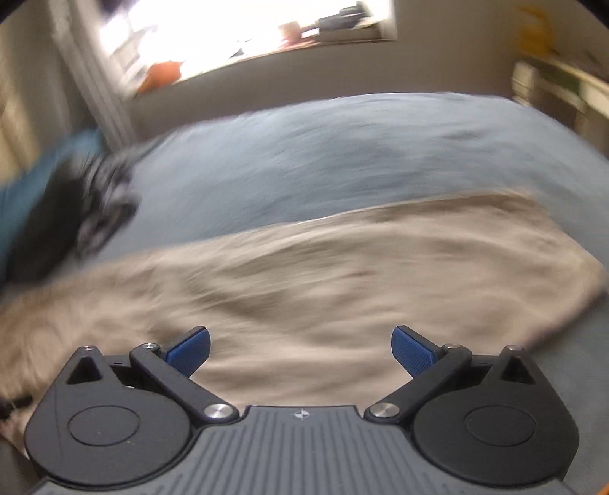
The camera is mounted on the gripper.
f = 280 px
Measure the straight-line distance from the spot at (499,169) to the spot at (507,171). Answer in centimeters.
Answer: 1.4 cm
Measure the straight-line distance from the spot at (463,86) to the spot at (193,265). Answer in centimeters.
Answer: 148.2 cm
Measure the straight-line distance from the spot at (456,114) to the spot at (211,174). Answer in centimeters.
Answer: 52.1 cm
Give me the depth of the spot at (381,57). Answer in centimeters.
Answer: 105.6 cm
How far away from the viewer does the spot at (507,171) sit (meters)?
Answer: 0.330 m
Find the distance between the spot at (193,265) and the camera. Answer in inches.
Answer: 11.0 in
